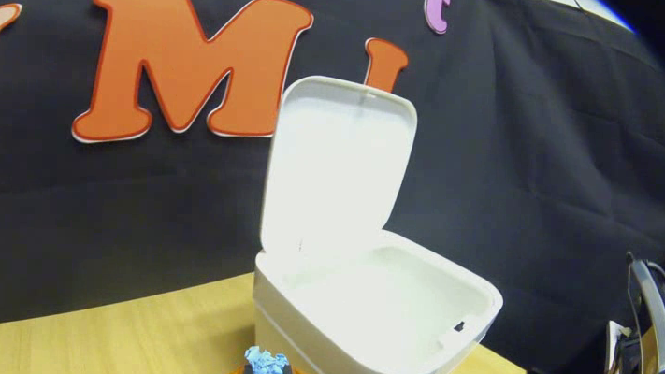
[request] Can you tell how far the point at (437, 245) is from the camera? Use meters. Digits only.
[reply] 0.885
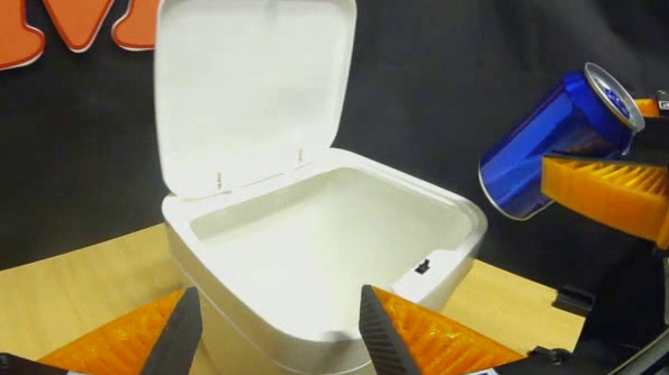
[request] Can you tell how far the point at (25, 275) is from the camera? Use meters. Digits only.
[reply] 0.421
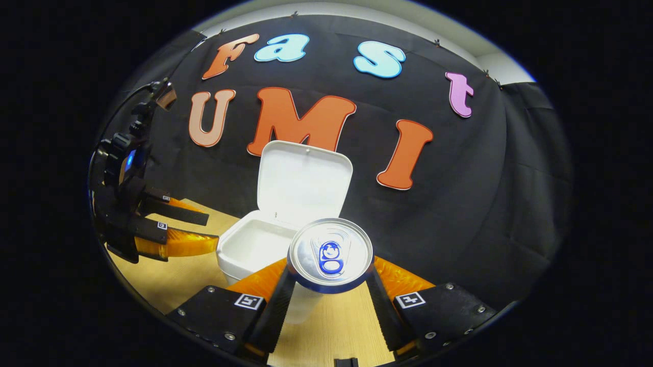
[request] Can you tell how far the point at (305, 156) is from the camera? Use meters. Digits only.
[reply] 0.296
